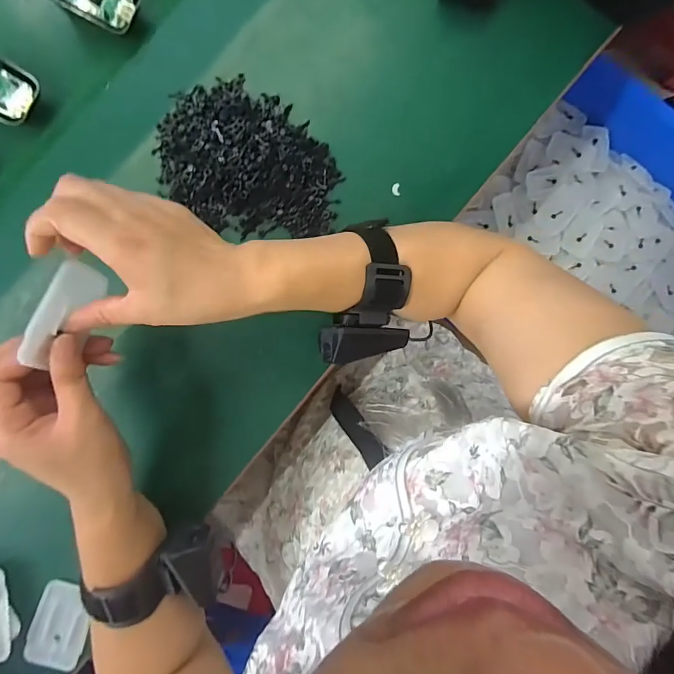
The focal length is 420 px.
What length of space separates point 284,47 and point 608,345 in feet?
1.105

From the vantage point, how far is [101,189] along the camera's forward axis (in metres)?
0.244

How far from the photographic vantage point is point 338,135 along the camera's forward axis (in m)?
0.353

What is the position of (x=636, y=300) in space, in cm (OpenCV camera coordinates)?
(46.6, -5.9, 66.1)

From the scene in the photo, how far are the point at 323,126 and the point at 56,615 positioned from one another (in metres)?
0.459

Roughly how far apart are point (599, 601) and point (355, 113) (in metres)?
0.358

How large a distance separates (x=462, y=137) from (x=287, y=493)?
378 mm

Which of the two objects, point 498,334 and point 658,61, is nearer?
point 498,334

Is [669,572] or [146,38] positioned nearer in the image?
[669,572]

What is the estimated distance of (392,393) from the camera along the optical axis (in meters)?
0.438

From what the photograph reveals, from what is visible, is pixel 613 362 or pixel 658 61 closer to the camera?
pixel 613 362

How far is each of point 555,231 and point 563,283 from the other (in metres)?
0.410

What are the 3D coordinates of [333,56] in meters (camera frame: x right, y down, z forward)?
(-0.003, -0.244, 0.347)

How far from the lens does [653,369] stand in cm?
19.0

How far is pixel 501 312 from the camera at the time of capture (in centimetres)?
27.9

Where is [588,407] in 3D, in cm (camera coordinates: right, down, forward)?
(11.6, 3.2, 20.0)

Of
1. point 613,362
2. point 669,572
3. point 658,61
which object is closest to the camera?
point 669,572

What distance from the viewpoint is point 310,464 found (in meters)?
0.425

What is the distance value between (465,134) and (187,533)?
396mm

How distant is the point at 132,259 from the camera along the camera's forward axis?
23.2 cm

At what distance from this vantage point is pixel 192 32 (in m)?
0.368

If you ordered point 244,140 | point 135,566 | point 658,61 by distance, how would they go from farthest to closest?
point 658,61 > point 244,140 > point 135,566

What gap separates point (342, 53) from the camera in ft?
1.139
